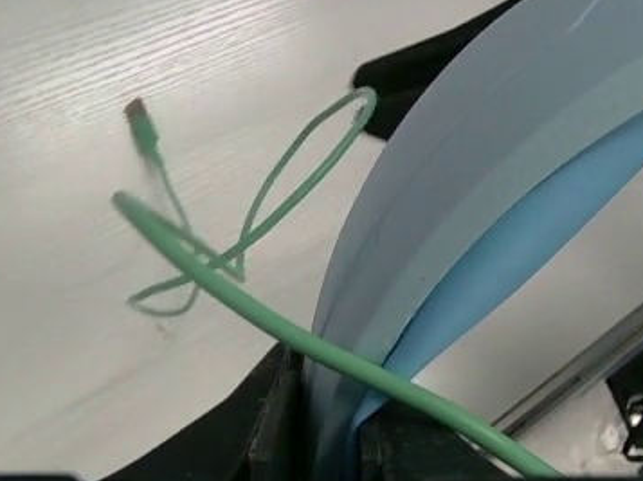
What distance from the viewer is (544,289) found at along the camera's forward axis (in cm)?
55.6

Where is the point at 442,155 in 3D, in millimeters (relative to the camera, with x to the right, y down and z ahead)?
(17, -12, 99)

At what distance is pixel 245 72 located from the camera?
0.478 metres

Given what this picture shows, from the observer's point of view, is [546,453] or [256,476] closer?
[256,476]

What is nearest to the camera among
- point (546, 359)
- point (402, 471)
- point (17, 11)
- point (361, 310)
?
point (402, 471)

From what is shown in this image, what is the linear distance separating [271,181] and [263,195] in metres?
0.011

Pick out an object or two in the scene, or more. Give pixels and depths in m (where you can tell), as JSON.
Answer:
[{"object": "headband", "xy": [534, 69], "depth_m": 0.094}, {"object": "green cable", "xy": [200, 262]}]

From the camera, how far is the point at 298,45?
0.494 metres

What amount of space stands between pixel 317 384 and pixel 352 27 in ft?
1.434

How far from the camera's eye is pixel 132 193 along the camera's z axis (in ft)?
1.457

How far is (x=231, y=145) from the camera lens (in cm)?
47.0

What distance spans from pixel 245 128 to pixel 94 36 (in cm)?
10.7

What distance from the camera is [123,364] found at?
0.432 metres

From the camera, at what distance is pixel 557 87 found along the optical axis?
0.295 feet

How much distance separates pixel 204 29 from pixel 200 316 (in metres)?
0.186

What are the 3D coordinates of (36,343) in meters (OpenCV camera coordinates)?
(-0.165, 0.060, 0.415)

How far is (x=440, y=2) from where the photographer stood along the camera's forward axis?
0.542m

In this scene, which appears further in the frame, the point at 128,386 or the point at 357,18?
the point at 357,18
